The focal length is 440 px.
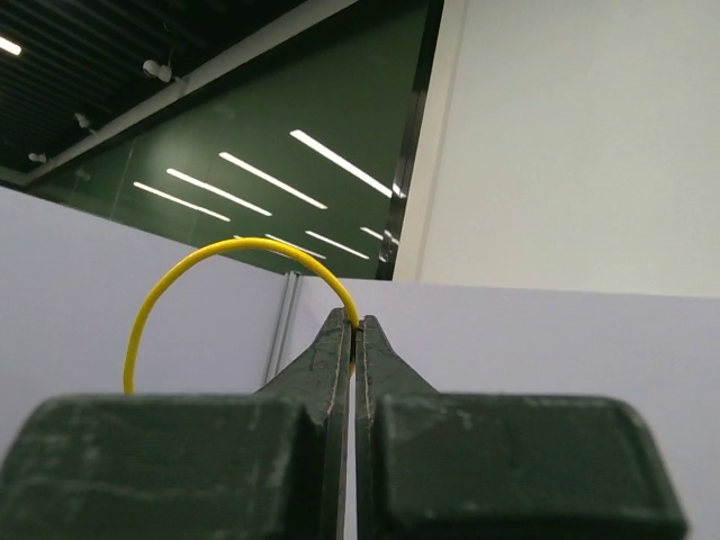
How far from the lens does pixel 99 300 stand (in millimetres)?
797

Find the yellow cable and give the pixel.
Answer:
[199, 253]

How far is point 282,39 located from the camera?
1995mm

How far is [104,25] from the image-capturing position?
2.480m

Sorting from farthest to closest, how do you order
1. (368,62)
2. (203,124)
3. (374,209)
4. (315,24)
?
1. (203,124)
2. (315,24)
3. (368,62)
4. (374,209)

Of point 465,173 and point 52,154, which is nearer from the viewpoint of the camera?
point 465,173

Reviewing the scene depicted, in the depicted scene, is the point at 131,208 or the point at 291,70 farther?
the point at 131,208

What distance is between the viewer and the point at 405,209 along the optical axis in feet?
3.445

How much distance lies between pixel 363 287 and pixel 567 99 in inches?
21.49

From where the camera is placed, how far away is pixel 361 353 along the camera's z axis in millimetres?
107

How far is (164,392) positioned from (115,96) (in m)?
3.063

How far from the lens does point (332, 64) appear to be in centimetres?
167.7

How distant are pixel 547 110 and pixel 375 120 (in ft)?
2.082

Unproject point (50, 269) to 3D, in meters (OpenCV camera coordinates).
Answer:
(-0.533, 0.000, 0.745)

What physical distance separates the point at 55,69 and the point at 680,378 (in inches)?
143.47

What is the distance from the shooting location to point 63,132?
3644 mm

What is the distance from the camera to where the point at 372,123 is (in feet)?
4.564

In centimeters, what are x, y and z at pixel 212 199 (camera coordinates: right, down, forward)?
(-75.4, -35.2, 221.5)
